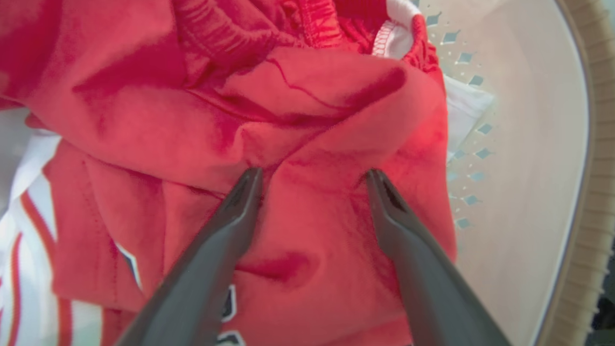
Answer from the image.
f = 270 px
how far away is the spot at pixel column 532, row 323 from the camera in this shot
10.1 cm, roughly.
Does the spot at pixel column 566, row 152 fall at a range of less than 20 cm from the camera? Answer yes or no.
yes
Please compute the straight-line distance between the spot at pixel column 532, row 323 and the spot at pixel column 483, row 327.
Roughly 7.3 cm.
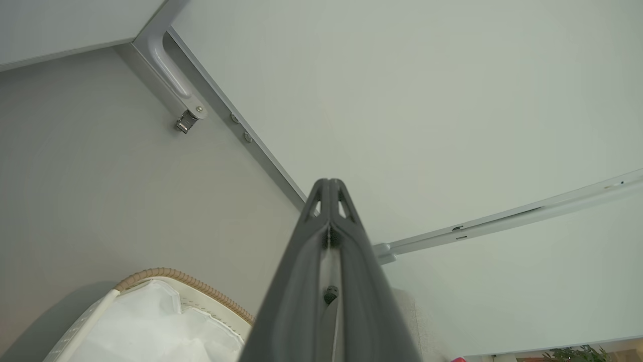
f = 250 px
how far away is the spot at pixel column 420, row 327 from the camera in this shot
59.4 cm, roughly.
Does the spot at pixel column 459, row 294 fall at a range of less than 70 cm from the camera? Answer yes or no.
no
Please compute the straight-line distance between the spot at pixel column 140, row 185 and the spot at pixel column 459, row 294.
Roughly 119.6 cm.
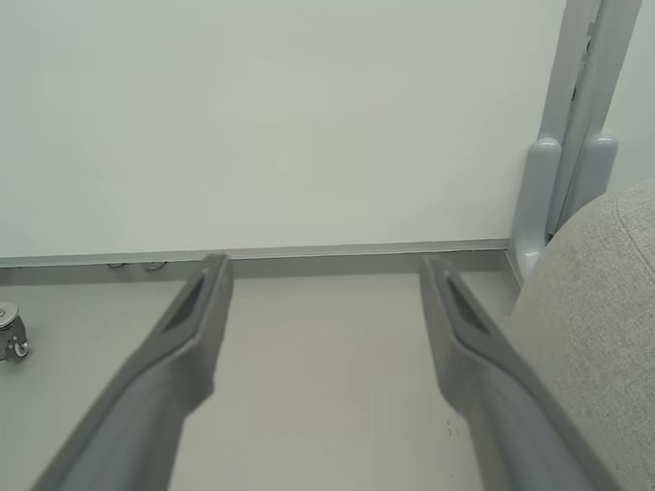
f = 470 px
how far away is the spot at pixel column 553, row 44 from the camera in this shot
51.8 cm, roughly.
Does the spot at pixel column 94, row 9 fall at a range of less than 20 cm from the camera? Answer yes or no.
no
Please compute the straight-line distance between the spot at pixel column 449, row 133 and the spot at pixel column 409, row 219.
Roughly 13.5 cm.
